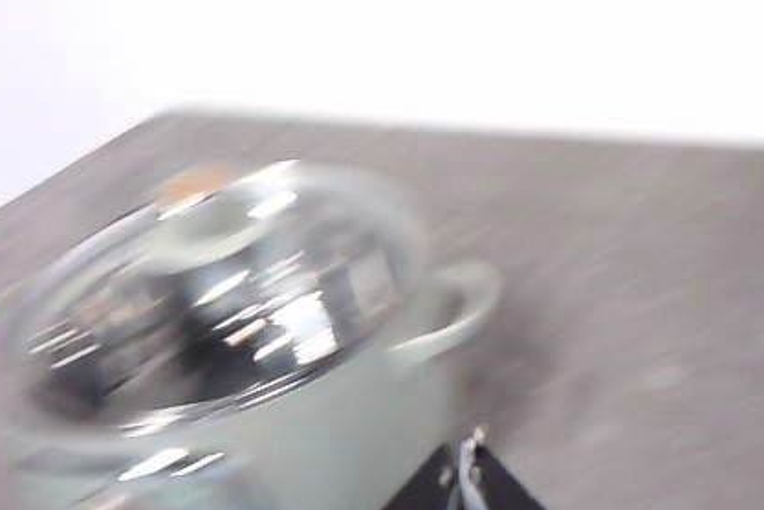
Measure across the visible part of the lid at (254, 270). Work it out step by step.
True size: about 22.8 cm
Endpoints: (24, 399), (397, 191)
Apparent size = sqrt((397 - 24)^2 + (399 - 191)^2) = 427 px
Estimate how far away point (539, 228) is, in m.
0.70
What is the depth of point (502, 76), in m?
0.84
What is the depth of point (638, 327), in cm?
57.9
